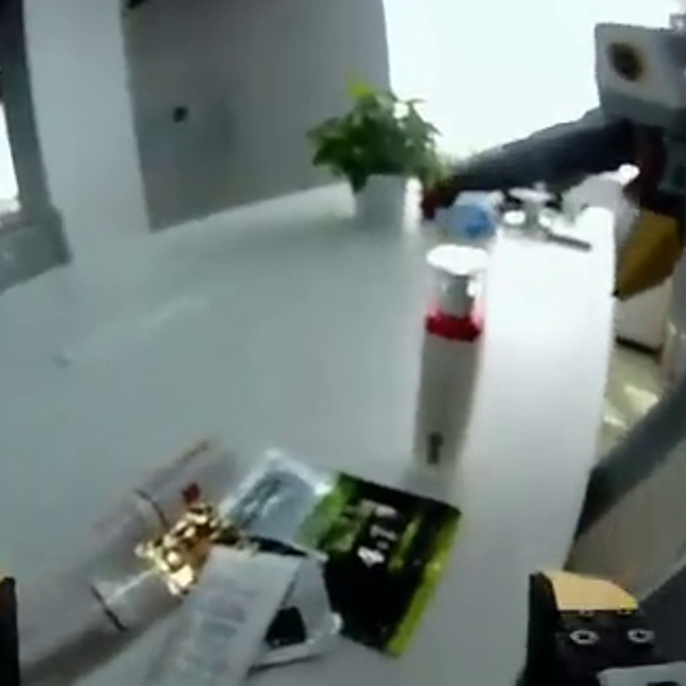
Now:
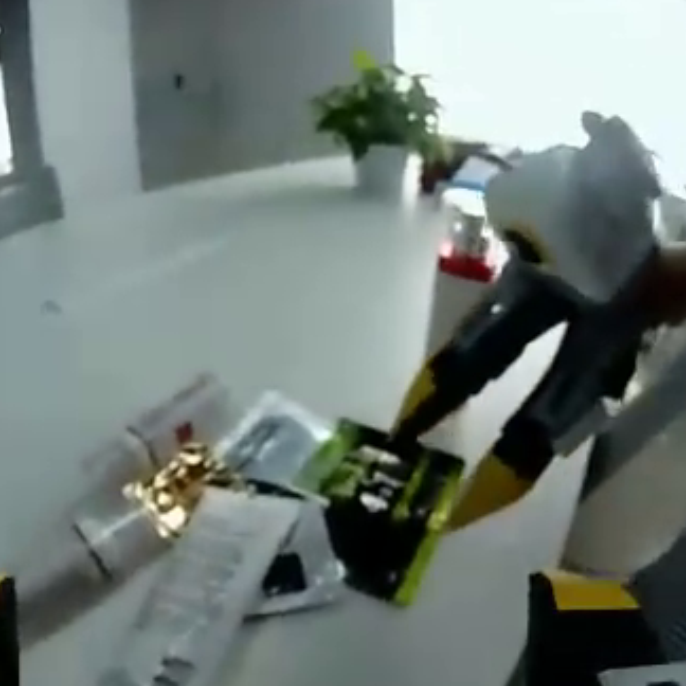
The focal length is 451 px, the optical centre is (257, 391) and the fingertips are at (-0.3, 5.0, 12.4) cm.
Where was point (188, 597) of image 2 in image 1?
[197, 652]
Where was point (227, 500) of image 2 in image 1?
[233, 558]
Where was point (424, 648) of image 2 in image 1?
out of view
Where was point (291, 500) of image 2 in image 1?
[292, 557]
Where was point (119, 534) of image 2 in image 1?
[132, 593]
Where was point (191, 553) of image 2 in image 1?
[199, 610]
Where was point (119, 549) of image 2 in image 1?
[133, 606]
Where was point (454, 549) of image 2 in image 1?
[448, 597]
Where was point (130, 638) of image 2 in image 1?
out of view
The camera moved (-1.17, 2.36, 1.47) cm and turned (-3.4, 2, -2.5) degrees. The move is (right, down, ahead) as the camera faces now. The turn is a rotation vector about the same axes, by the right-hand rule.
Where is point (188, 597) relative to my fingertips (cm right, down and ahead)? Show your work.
Same point in image 1: (197, 652)
Lens distortion: too large to triangulate
Estimated depth ≈ 19.3 cm
Right of the camera ≈ -3.2 cm
Down from the camera ≈ 9.7 cm
Offset = (right, down, depth) − fingertips = (-3.2, 9.7, 19.3) − (-0.3, 5.0, 12.4) = (-2.9, 4.7, 6.9) cm
Between the fingers? no
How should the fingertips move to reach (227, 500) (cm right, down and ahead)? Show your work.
Same point in image 1: (233, 558)
Lens distortion: too large to triangulate
Estimated depth ≈ 25.5 cm
Right of the camera = (x − centre x) × depth / focal length = (227 − 257) × 25.5 / 451 = -1.7 cm
Down from the camera = (y − centre y) × depth / focal length = (500 − 391) × 25.5 / 451 = 6.2 cm
Offset = (right, down, depth) − fingertips = (-1.7, 6.2, 25.5) − (-0.3, 5.0, 12.4) = (-1.4, 1.2, 13.1) cm
Between the fingers? no
